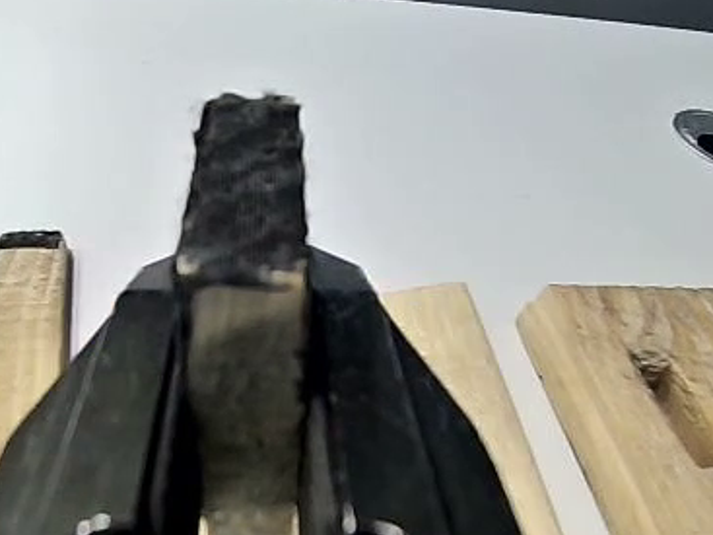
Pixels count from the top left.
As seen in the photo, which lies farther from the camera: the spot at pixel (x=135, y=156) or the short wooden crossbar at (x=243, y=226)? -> spot at pixel (x=135, y=156)
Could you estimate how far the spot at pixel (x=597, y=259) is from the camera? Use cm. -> 28.0
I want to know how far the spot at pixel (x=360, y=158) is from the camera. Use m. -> 0.293
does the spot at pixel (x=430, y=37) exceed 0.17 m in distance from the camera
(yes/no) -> yes
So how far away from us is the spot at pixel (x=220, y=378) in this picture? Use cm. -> 6.5
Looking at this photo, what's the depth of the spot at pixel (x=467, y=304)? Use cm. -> 21.6
